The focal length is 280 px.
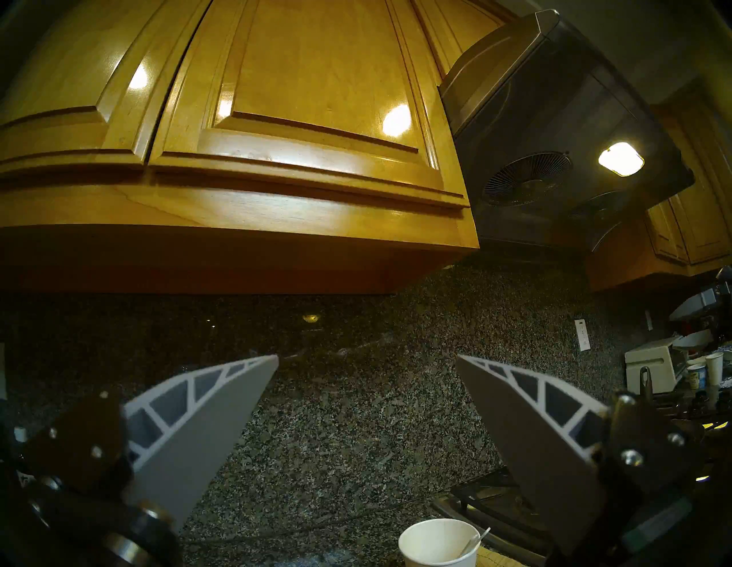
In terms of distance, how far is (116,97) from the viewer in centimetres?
24.1

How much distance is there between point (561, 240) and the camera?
874 mm

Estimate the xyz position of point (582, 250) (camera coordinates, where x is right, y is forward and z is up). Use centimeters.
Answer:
(82.7, 96.1, 12.8)

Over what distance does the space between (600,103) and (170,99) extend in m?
0.657

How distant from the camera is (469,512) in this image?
44.3 cm

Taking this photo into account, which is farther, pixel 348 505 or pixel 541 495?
pixel 348 505

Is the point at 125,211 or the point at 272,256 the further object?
the point at 272,256

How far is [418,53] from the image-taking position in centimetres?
46.5

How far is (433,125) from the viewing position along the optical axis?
16.51 inches

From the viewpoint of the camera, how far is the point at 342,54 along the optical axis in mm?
388

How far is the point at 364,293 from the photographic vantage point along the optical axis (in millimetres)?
616

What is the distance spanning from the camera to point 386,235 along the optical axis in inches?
13.95

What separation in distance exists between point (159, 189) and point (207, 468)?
0.979 feet

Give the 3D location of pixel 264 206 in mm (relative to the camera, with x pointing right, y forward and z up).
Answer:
(-112, 301, 87)

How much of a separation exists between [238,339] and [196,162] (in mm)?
337

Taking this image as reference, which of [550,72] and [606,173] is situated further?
[606,173]

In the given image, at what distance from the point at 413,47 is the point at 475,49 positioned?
12.9 centimetres
